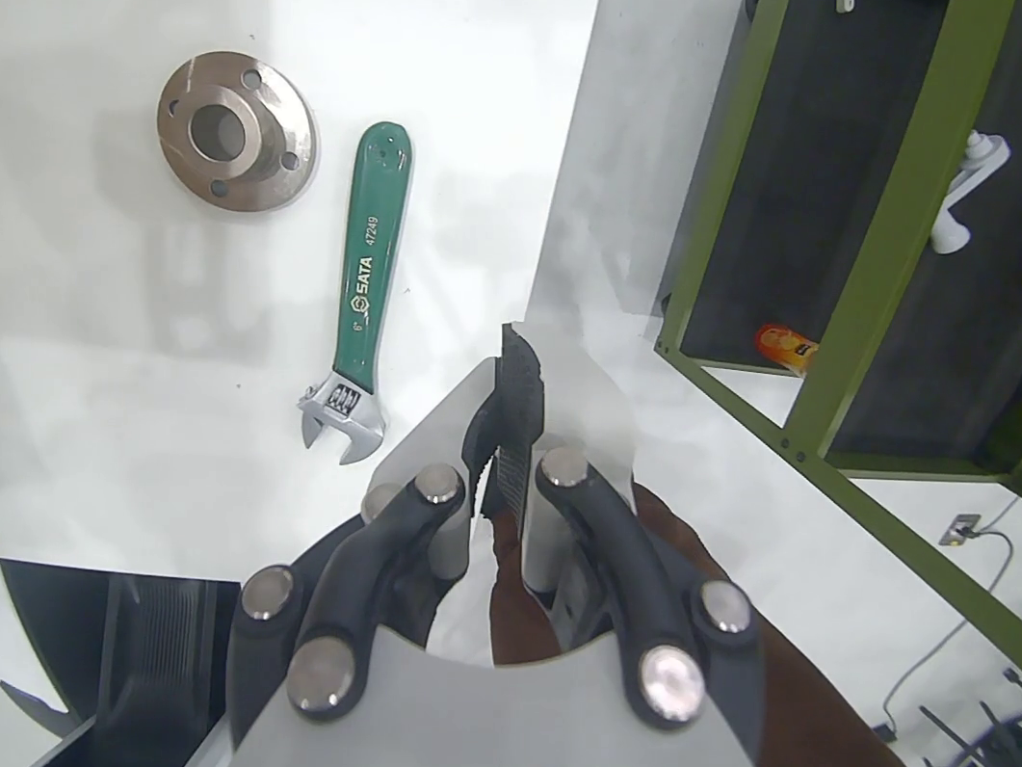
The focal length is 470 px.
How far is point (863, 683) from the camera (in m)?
1.564
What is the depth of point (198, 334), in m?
0.207
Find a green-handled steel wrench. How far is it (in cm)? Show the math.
Position in the image: (371, 254)
Edge pixels: (339, 431), (372, 125)
Apparent size = sqrt((372 - 339)^2 + (431 - 125)^2) = 308 px
Actual size ≈ 13.5 cm
Depth = focal length * actual size / apparent size = 470 * 13.5 / 308 = 20.6 cm
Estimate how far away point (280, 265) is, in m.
0.199
